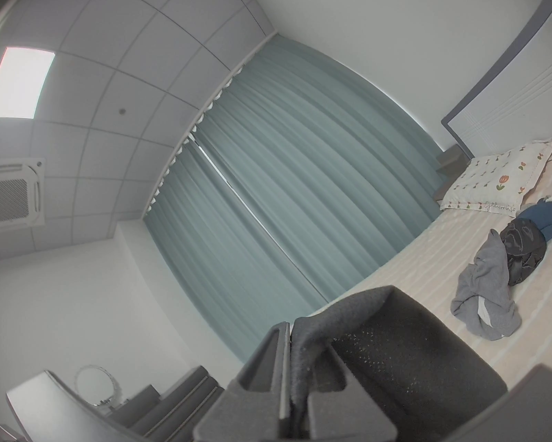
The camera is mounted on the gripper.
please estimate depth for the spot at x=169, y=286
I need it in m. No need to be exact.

2.21 meters.

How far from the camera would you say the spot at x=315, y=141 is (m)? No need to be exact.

1.51 meters.

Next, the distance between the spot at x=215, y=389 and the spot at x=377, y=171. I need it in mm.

2953 millimeters.

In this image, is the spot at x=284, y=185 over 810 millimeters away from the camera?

Yes.

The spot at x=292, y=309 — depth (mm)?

1696 millimeters.

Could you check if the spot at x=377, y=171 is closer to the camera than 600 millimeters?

No.

